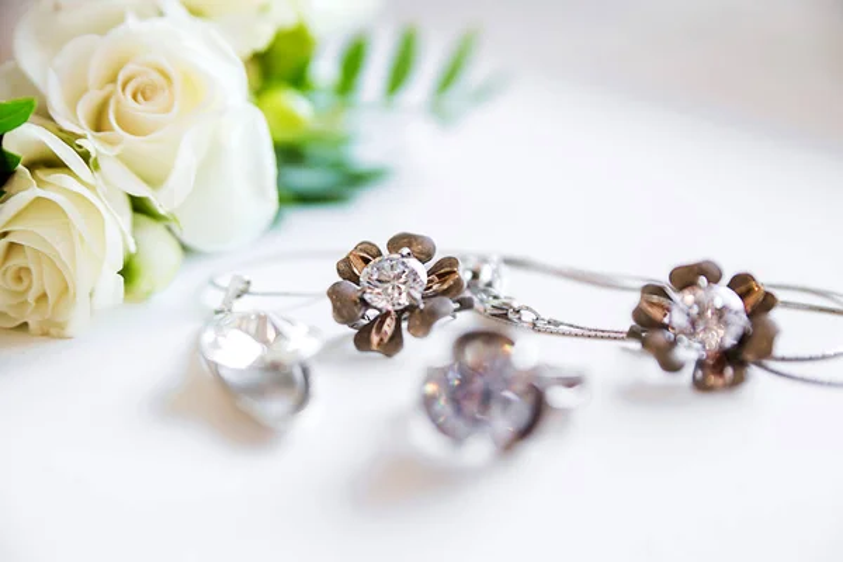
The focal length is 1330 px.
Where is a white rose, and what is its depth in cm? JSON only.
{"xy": [170, 125], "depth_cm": 29.7}
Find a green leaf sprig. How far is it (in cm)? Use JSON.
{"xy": [337, 104], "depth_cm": 37.7}
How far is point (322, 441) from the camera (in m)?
0.284
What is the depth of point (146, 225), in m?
0.310
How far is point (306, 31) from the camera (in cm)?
35.4
